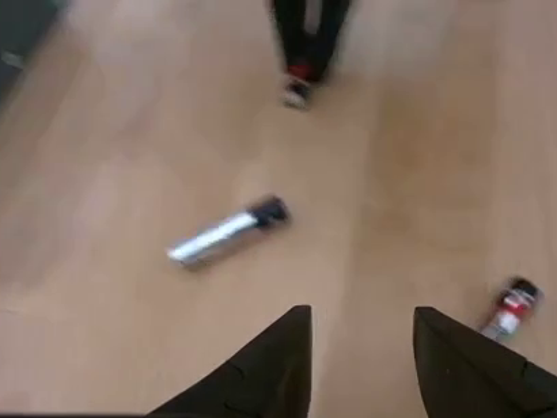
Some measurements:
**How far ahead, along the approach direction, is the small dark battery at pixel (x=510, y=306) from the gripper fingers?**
2.8 centimeters along the approach axis.

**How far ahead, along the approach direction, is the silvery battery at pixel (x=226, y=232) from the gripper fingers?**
5.5 centimeters along the approach axis.

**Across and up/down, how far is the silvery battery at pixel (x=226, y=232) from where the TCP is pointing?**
4.8 centimeters to the left and 0.7 centimeters up in the gripper's frame.

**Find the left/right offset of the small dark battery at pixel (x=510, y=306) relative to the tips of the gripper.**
Approximately 4.6 centimeters to the right.

